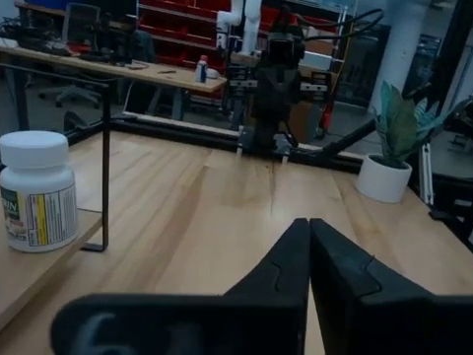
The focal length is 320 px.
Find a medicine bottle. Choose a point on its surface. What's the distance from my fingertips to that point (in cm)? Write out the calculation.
Where the fingertips would meet: at (313, 237), depth ≈ 11.0 cm
Medicine bottle: at (37, 182), depth ≈ 24.6 cm
Forward = object depth − fingertip depth = 24.6 − 11.0 = 13.6 cm
Right of the fingertips ≈ -20.2 cm
Down from the fingertips ≈ -1.8 cm
Distance = √(forward² + right² + down²) = √(13.6² + (-20.2)² + (-1.8)²) = 24.4 cm
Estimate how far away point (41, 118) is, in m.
2.936
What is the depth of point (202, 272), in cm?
35.4
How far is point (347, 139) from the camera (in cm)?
76.7
